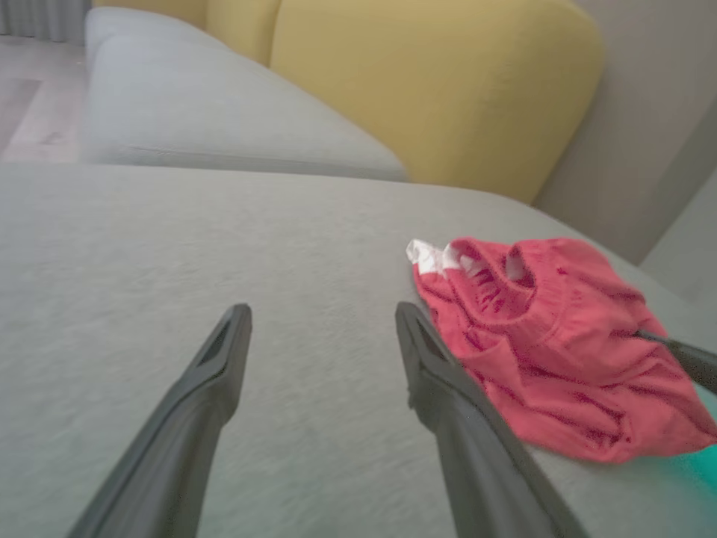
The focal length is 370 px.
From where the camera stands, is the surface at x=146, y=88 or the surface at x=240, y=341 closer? The surface at x=240, y=341
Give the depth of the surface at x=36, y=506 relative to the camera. 9.6 cm
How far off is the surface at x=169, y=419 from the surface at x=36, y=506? 8.2 cm
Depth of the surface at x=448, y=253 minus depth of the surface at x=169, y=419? 19.5 cm
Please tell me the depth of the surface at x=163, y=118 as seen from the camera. 51.6 cm
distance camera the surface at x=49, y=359 13.2 cm
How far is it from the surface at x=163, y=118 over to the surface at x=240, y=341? 55.1 cm
